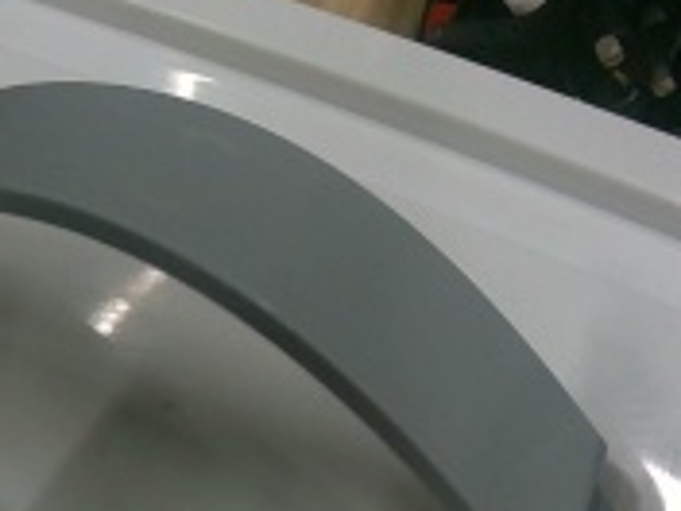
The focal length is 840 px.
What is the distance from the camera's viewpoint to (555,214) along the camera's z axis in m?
0.184

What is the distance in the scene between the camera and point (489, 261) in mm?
176

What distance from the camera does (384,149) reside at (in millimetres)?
190

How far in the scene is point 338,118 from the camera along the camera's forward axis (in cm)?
19.4

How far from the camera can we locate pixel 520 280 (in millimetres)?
174

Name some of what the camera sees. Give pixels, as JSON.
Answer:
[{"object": "grey arched handle", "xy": [276, 238]}, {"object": "lid", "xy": [29, 1]}]
